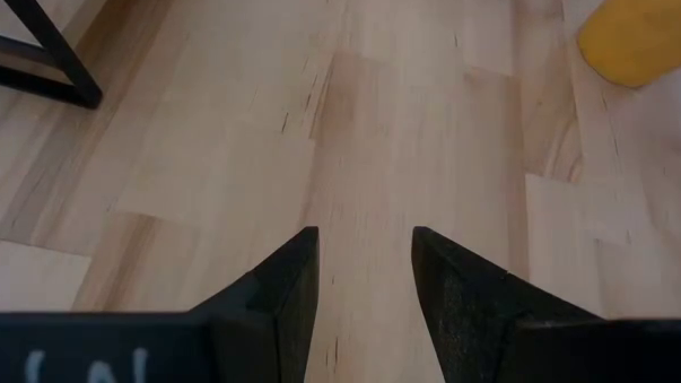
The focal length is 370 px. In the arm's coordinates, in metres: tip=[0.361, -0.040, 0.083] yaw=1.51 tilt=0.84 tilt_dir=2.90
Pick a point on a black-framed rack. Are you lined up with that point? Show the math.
Black-framed rack: pixel (80, 93)
Going straight down, the gripper lands at: (325, 299)
Gap right in the picture ≈ -0.133 m
Gap up in the picture ≈ 0.093 m
Picture right, in the arm's axes = (cos(yaw), sin(yaw)) = (cos(1.51), sin(1.51)) = (0.061, 0.998)
Picture up, in the arm's axes = (-sin(yaw), cos(yaw)) = (-0.998, 0.061)
Move = gap right * picture right + gap up * picture up = -0.133 * (0.061, 0.998) + 0.093 * (-0.998, 0.061) = (-0.101, -0.127) m
Target = tip + move = (0.361, -0.040) + (-0.101, -0.127) = (0.260, -0.167) m
Length of the move = sqrt((-0.101)^2 + (-0.127)^2) = 0.162 m
Lined up (within 0.02 m)? 0.162 >= 0.02, so no
